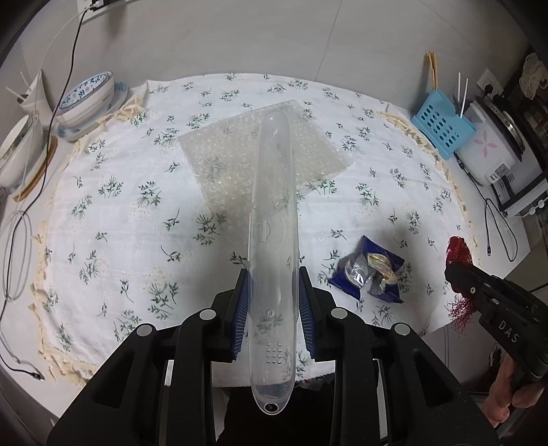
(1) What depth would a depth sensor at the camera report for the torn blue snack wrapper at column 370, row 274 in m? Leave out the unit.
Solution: 0.237
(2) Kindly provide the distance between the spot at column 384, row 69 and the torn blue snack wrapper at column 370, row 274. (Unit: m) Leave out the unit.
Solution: 0.491
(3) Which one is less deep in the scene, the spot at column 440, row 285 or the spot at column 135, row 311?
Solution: spot at column 135, row 311
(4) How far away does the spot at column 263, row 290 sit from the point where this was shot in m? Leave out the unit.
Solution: 0.123
